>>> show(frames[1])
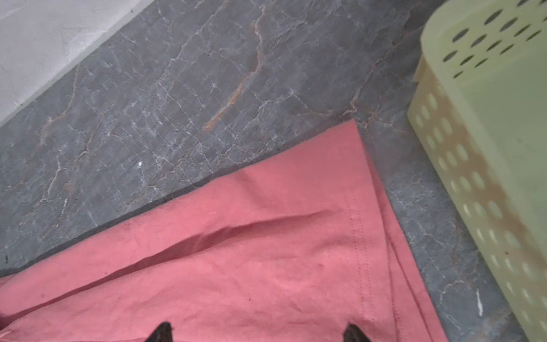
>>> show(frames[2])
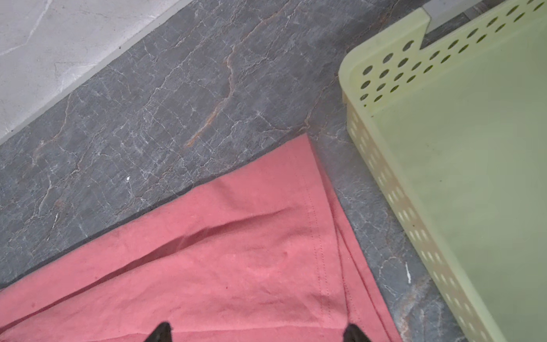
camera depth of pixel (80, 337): 0.261 m
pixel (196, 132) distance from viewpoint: 0.295 m
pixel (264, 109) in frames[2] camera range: 0.283 m
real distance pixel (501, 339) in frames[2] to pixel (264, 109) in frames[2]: 0.237 m
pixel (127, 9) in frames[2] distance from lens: 0.346 m
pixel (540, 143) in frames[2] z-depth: 0.217 m
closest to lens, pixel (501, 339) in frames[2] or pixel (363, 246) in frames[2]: pixel (501, 339) in frames[2]
